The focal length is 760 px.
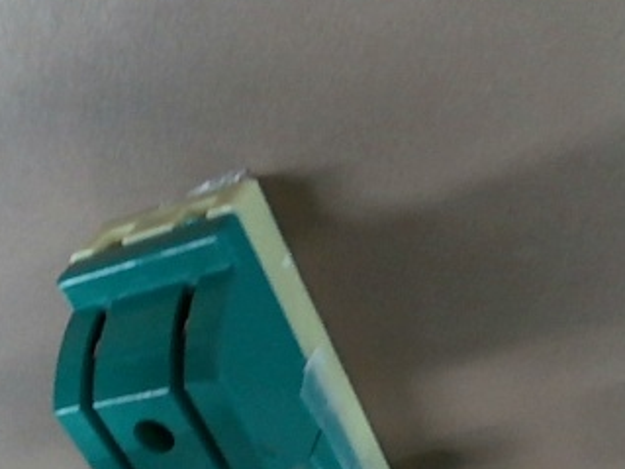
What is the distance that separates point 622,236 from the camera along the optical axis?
0.15 m

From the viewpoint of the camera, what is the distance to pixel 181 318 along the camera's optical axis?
0.14m

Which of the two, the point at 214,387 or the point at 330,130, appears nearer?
the point at 214,387

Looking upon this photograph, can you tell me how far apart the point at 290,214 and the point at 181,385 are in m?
0.05

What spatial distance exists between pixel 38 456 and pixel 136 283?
10.3 centimetres

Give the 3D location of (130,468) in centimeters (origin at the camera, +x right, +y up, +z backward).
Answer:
(-3.7, -4.7, -15.0)

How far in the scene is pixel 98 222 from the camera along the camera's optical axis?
7.03 inches

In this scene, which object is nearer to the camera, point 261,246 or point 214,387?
point 214,387

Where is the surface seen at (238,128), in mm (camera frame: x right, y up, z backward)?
(-16, 22, -160)

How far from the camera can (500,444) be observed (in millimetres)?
182

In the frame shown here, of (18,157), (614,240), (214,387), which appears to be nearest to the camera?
(214,387)

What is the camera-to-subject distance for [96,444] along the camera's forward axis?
145mm

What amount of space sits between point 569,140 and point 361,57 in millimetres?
42

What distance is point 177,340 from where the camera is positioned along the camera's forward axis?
0.14m

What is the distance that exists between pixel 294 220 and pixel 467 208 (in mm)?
37

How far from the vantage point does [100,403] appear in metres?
0.14

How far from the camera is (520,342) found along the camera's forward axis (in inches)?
6.64

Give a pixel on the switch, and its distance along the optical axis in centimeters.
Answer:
[200,383], 13.2 centimeters
